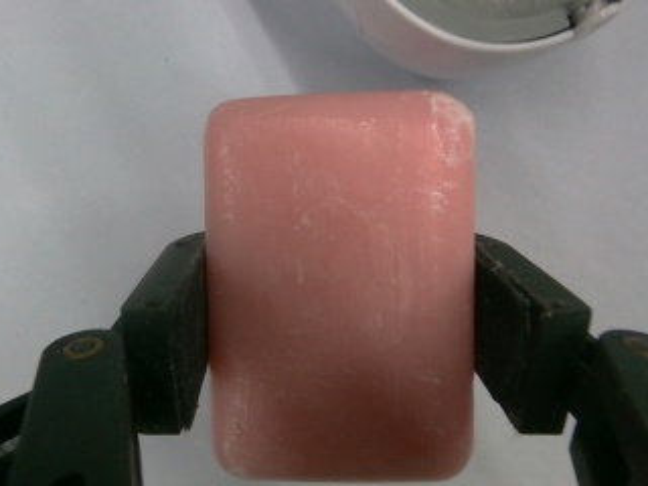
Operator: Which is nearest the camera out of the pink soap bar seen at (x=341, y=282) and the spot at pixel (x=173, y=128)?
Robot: pink soap bar seen at (x=341, y=282)
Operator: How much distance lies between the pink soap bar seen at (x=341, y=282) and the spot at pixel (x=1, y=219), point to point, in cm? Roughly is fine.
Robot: 13
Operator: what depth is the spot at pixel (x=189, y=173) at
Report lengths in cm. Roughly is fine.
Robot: 14
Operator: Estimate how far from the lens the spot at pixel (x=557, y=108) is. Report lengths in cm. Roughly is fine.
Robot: 14
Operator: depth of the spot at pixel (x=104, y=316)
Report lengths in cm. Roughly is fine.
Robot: 14
